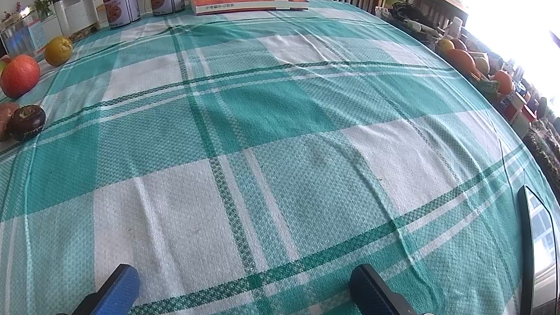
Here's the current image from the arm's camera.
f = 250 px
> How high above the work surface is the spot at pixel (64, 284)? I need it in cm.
0.0 centimeters.
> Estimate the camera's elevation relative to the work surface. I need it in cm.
11.2 centimeters.
